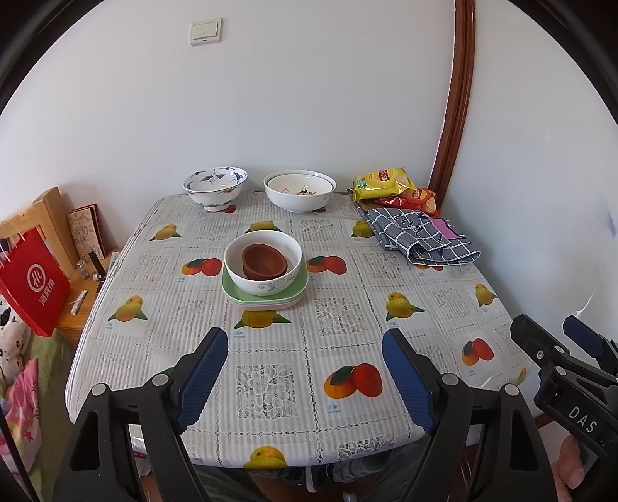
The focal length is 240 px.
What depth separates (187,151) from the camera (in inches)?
23.70

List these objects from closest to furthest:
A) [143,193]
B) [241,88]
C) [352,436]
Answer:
[352,436] < [241,88] < [143,193]

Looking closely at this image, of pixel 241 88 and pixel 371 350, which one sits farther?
pixel 241 88

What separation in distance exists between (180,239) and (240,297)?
0.893 feet

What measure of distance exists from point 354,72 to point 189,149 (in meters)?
0.55

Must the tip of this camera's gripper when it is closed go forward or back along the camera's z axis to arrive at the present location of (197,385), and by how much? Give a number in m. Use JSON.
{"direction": "back", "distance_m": 0.055}

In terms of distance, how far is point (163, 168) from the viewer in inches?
24.24

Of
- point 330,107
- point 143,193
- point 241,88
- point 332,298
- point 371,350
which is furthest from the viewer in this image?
point 143,193

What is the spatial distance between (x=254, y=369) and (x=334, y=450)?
0.15m

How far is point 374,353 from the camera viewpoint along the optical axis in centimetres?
33.3

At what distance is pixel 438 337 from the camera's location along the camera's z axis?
0.35 m

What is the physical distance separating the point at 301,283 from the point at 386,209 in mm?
354

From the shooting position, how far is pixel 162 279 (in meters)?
0.41

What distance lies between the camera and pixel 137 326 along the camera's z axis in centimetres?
31.9

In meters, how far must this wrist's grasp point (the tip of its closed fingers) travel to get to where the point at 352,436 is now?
0.21

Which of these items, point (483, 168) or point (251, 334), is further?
point (483, 168)

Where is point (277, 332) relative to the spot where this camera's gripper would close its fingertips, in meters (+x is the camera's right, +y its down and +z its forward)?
(-0.041, 0.062, 0.219)

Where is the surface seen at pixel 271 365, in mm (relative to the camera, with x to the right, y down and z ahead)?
(-46, 134, 308)

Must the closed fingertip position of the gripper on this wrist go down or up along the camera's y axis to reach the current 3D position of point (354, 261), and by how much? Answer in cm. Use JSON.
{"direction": "up", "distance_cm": 5.0}

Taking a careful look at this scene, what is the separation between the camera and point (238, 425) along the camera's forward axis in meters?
0.24

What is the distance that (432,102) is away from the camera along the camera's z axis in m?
0.58

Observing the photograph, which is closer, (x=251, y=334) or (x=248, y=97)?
(x=251, y=334)

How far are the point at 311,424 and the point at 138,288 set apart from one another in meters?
0.39

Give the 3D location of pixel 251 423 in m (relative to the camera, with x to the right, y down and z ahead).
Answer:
(-0.066, 0.191, 0.244)

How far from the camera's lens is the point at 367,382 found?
0.30 metres

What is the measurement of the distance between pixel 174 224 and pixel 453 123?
946 mm

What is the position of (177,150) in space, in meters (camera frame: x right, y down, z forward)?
(-0.394, -0.366, 0.594)
